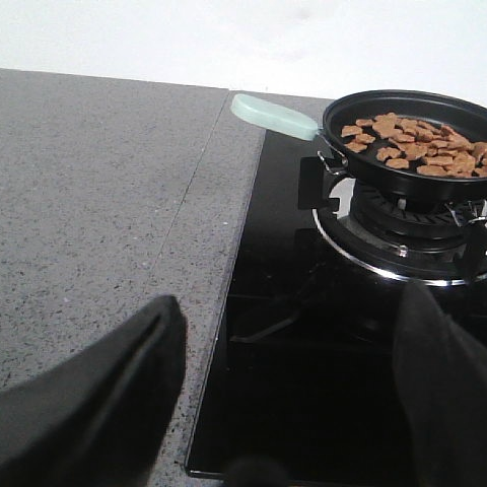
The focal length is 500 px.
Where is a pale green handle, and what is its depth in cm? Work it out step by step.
Position in the image: (264, 114)
Edge pixels: (231, 103), (317, 131)
Size in pixels = √((317 - 231)² + (131 - 103)²) = 90 px
Actual size ≈ 6.3 cm
Depth = focal length × actual size / size in pixels = 500 × 6.3 / 90 = 35.0 cm
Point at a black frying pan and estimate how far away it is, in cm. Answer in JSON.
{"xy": [474, 121], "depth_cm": 44.8}
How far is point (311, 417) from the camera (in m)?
0.282
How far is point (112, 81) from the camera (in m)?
0.652
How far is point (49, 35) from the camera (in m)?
0.630
